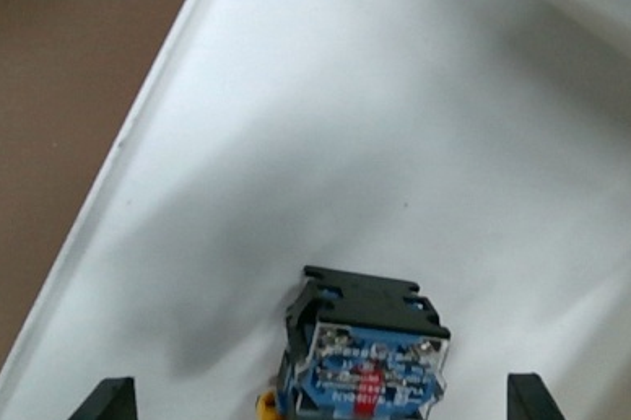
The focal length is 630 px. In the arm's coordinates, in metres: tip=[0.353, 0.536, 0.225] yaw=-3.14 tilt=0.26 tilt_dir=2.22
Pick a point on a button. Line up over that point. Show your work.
Button: pixel (355, 391)
Where the gripper would land: (321, 386)
Offset right in the picture ≈ 0.007 m
Offset up in the picture ≈ 0.006 m
Picture right, in the arm's axes = (cos(yaw), sin(yaw)) = (cos(-3.14), sin(-3.14)) = (-1.000, -0.002)
Picture up, in the arm's axes = (-sin(yaw), cos(yaw)) = (0.002, -1.000)
Move = offset right × picture right + offset up × picture up = 0.007 × (-1.000, -0.002) + 0.006 × (0.002, -1.000) = (-0.007, -0.006) m
Target = tip + move = (0.353, 0.536) + (-0.007, -0.006) = (0.346, 0.530) m
Length of the move = √((-0.007)² + (-0.006)²) = 0.009 m
Already lined up (within 0.02 m)? 0.009 < 0.02, so yes
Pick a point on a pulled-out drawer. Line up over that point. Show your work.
Pulled-out drawer: pixel (376, 139)
Where the gripper would land: (321, 386)
Offset right in the picture ≈ 0.017 m
Offset up in the picture ≈ 0.062 m
Picture right, in the arm's axes = (cos(yaw), sin(yaw)) = (cos(-3.14), sin(-3.14)) = (-1.000, -0.002)
Picture up, in the arm's axes = (-sin(yaw), cos(yaw)) = (0.002, -1.000)
Move = offset right × picture right + offset up × picture up = 0.017 × (-1.000, -0.002) + 0.062 × (0.002, -1.000) = (-0.017, -0.062) m
Target = tip + move = (0.353, 0.536) + (-0.017, -0.062) = (0.336, 0.474) m
Length of the move = √((-0.017)² + (-0.062)²) = 0.064 m
Already lined up (within 0.02 m)? 0.064 ≥ 0.02, so no
